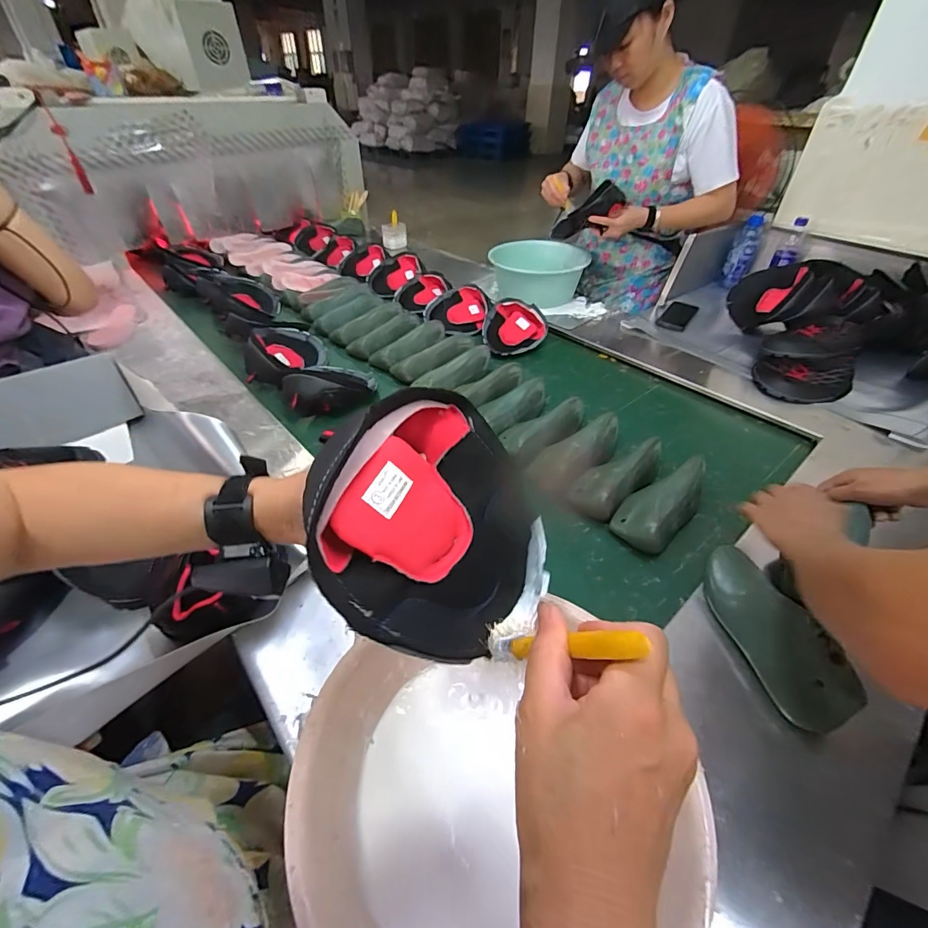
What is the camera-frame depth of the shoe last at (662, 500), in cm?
72.1
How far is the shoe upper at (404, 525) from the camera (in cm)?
32.2
